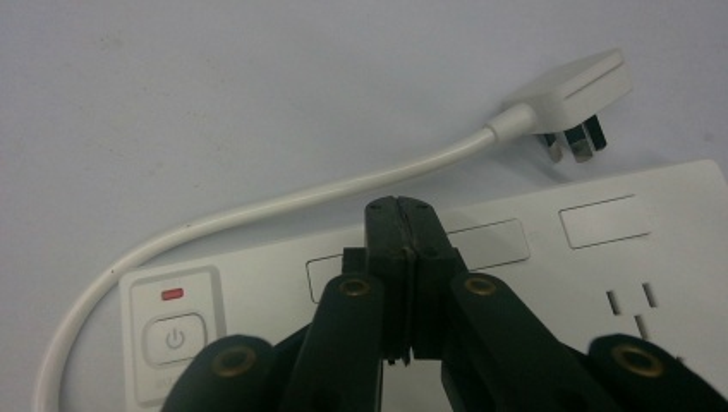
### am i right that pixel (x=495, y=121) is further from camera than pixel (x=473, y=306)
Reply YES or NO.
YES

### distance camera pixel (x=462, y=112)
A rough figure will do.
6 in

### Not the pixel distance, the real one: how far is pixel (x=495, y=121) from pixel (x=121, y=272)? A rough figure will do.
6 in

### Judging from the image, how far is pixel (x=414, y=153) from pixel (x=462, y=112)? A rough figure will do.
1 in

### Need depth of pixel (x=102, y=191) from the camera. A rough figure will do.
6 in

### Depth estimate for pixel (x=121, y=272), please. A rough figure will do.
6 in

